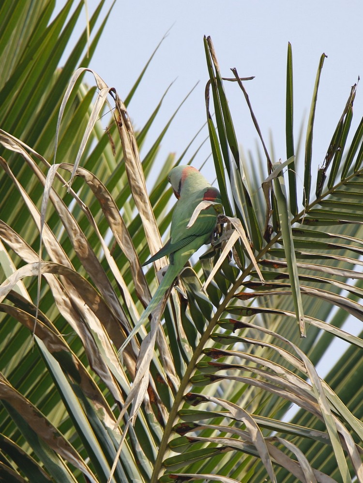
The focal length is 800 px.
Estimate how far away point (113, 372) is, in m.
1.77
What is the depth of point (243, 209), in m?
1.80
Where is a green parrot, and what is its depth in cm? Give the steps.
Position in the image: (180, 232)
Edges: (122, 351), (203, 177)
Size in pixels = sqrt((203 - 122)^2 + (351 - 177)^2) = 192 px
True size: about 46.0 cm
Depth = focal length * true size / size in pixels = 800 * 46.0 / 192 = 191.7 cm
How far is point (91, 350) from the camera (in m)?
1.74
